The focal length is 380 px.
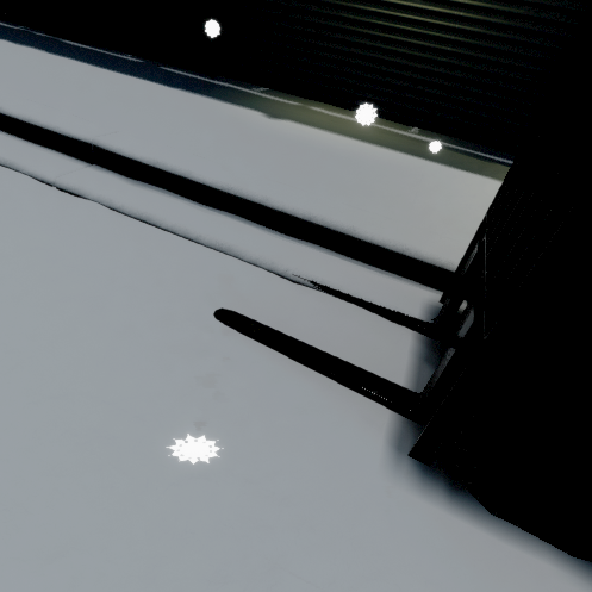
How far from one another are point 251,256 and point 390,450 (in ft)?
4.45

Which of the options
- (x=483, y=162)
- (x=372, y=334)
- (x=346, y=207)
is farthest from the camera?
(x=483, y=162)

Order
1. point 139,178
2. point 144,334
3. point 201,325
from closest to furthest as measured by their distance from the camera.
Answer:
point 144,334 < point 201,325 < point 139,178

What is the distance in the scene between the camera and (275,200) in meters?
2.61

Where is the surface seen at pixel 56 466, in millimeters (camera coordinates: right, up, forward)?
(-811, -571, 1296)

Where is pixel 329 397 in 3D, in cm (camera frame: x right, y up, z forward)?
(15, -45, 178)

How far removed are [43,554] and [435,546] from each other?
122cm

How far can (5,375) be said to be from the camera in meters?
1.50

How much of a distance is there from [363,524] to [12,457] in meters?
1.21

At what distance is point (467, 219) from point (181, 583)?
300 cm

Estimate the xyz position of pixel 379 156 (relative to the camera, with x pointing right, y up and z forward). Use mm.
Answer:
(907, 1534, 4103)

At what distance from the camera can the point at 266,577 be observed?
120 cm

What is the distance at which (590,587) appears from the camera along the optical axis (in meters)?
1.40

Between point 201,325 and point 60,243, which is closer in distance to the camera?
point 201,325

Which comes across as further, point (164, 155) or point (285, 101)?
point (285, 101)

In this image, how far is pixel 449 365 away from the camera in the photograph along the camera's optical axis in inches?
59.6

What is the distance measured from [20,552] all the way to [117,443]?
0.38 metres

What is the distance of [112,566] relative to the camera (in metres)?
1.13

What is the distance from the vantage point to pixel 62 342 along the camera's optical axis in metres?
1.68

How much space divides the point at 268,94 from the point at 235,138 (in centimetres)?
270

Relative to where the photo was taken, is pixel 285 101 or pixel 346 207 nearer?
pixel 346 207

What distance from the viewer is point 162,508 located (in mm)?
1269

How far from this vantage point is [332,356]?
1.88 m
